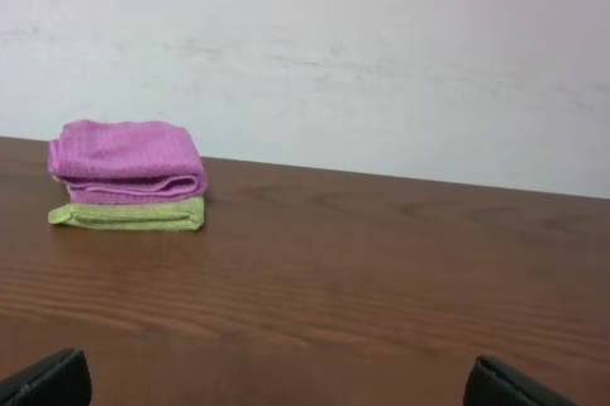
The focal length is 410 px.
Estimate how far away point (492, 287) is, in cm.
41.4
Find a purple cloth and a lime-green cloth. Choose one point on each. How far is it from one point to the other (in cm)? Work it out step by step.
Purple cloth: pixel (127, 162), depth ≈ 43.1 cm
Lime-green cloth: pixel (168, 215), depth ≈ 43.8 cm
Offset in the image plane ≈ 7.0 cm
Depth offset = 43.8 - 43.1 = 0.7 cm
Total distance = sqrt(offset in the image plane^2 + depth offset^2) = sqrt(7.0^2 + 0.7^2) = 7.0 cm
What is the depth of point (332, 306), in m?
0.37
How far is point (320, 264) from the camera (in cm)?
41.9
